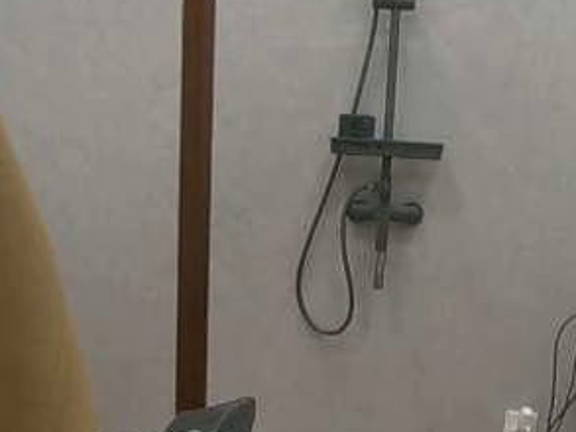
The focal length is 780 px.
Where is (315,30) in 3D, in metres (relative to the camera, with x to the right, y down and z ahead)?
(0.074, -0.469, 1.975)

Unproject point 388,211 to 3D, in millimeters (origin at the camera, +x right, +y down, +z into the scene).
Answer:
(250, -12, 1901)

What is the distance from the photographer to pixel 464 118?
6.323 ft

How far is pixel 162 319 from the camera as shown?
2.098 metres

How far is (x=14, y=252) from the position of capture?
0.584 metres

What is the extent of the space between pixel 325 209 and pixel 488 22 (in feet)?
2.051

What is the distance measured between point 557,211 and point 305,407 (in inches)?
32.82

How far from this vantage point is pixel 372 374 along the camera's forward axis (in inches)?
79.27

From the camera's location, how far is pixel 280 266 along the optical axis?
203.4cm

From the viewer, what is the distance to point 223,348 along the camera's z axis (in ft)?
6.810

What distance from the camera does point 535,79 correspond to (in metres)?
1.890

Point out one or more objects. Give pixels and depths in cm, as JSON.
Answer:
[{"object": "rack post", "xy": [195, 126], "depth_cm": 122.0}]

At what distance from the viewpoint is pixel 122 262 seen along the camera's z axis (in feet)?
6.905

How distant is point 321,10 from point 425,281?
2.420 ft

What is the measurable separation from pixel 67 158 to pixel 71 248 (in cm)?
23.6
